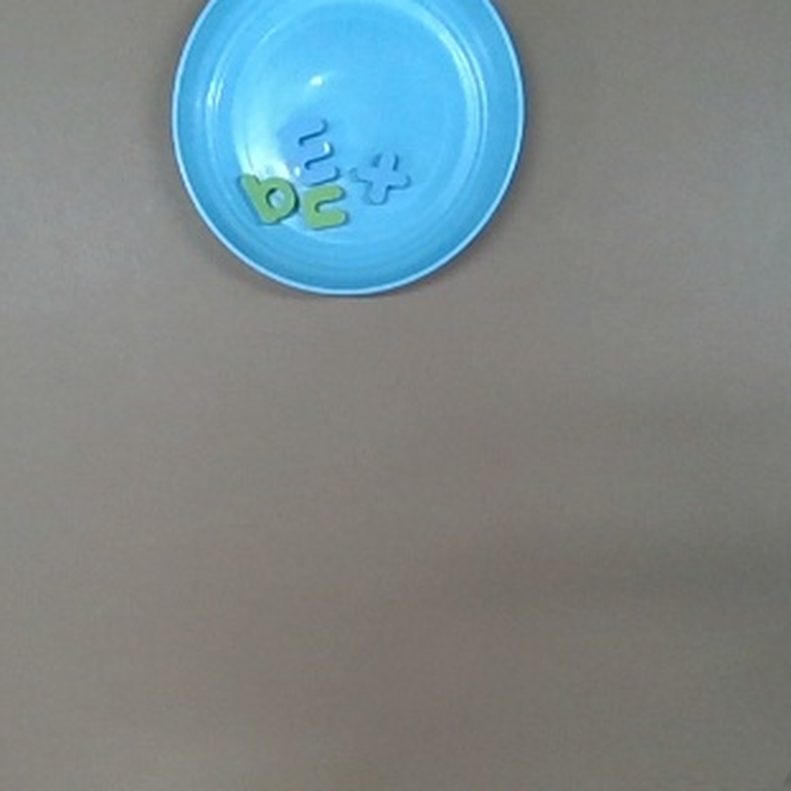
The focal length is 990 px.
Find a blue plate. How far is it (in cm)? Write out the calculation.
Position in the image: (351, 74)
Endpoints: (173, 111), (523, 111)
Apparent size = 523 − 173 = 350 px
Real size ≈ 19.9 cm
Distance from the camera = focal length × real size / apparent size = 990 × 19.9 / 350 = 56.3 cm
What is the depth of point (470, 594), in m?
0.630
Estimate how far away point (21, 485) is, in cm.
63.0
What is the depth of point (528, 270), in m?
0.592
